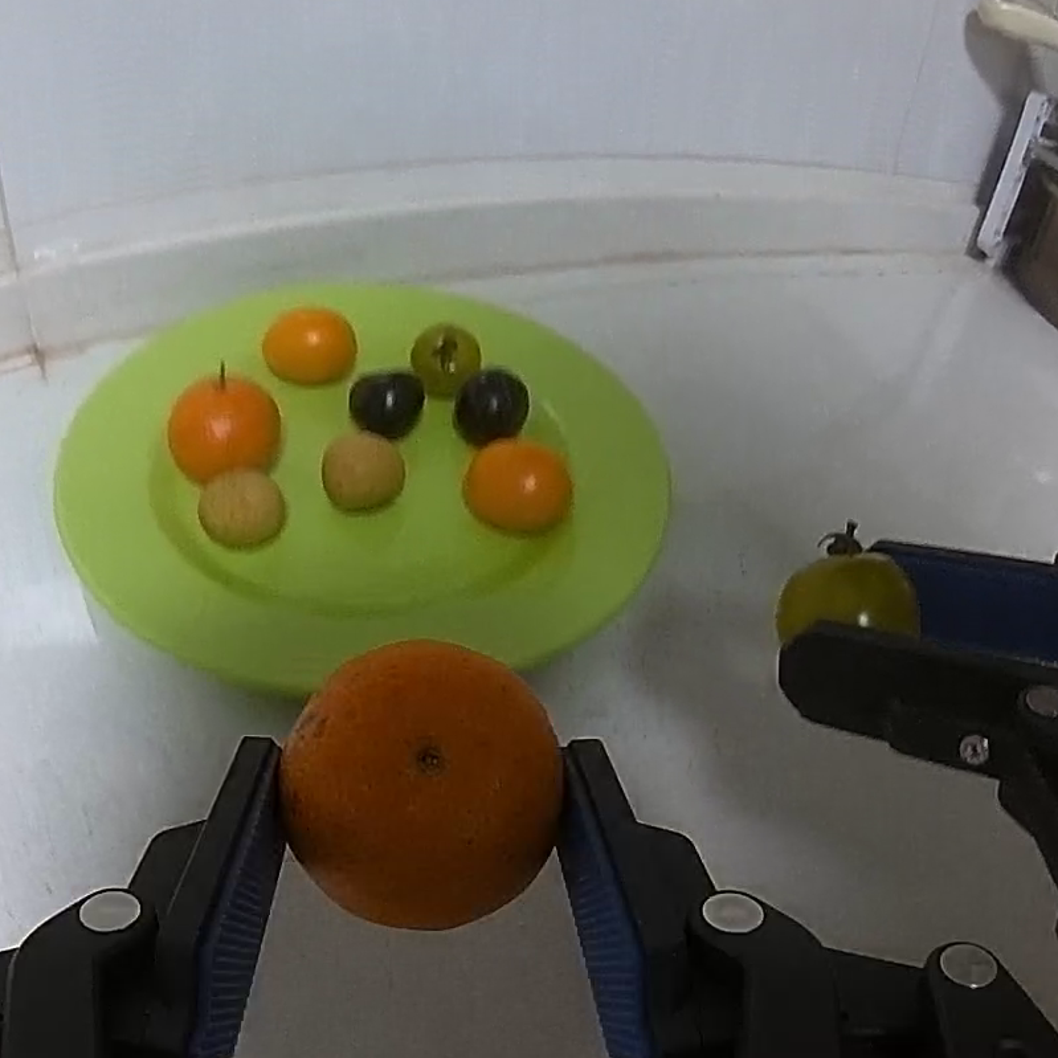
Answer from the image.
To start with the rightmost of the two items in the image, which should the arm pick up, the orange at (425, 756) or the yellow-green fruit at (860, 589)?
the yellow-green fruit
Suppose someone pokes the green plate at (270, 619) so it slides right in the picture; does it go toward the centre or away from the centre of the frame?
toward the centre
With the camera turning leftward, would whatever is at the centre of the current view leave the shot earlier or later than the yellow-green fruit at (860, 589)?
later
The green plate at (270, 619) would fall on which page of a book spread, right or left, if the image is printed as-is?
left
